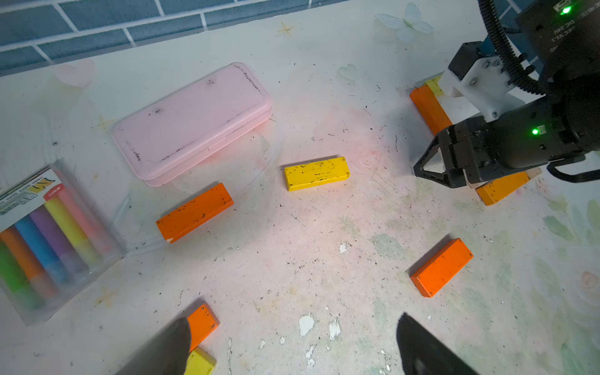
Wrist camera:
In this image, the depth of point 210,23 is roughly 379 millimetres.
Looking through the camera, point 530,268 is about 305 millimetres away.
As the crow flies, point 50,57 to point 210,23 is 249 millimetres.
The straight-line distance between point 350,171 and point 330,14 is 303 millimetres.
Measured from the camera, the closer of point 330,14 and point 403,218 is point 403,218.
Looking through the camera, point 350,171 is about 312 millimetres away.
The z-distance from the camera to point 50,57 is 326 millimetres.
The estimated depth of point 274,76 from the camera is 344 millimetres.
